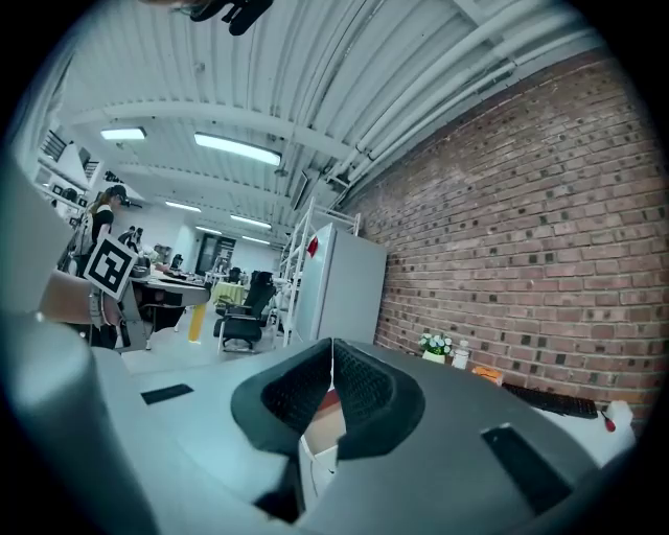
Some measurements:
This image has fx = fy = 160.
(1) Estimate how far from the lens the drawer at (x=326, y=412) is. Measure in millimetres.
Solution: 584 millimetres
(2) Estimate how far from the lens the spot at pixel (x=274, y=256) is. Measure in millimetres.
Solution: 4300 millimetres
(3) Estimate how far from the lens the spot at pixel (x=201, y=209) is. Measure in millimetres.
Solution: 3502 millimetres
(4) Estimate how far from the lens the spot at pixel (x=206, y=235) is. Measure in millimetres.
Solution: 3912 millimetres
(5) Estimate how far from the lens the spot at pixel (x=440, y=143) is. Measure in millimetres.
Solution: 945 millimetres
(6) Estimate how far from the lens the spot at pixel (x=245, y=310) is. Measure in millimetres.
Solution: 1818 millimetres
